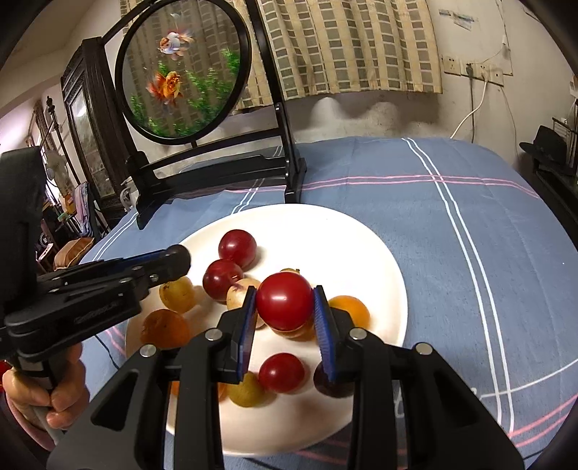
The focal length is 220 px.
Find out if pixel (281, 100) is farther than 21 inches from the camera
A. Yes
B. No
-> B. No
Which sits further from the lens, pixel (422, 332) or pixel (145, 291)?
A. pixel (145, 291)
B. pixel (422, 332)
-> B. pixel (422, 332)
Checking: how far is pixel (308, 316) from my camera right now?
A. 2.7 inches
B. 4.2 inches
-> B. 4.2 inches
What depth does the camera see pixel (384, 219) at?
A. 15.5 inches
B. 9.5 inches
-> B. 9.5 inches
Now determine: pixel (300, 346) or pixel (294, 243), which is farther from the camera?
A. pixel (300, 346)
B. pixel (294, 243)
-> B. pixel (294, 243)
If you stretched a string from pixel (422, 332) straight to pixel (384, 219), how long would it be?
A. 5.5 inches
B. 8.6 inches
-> A. 5.5 inches
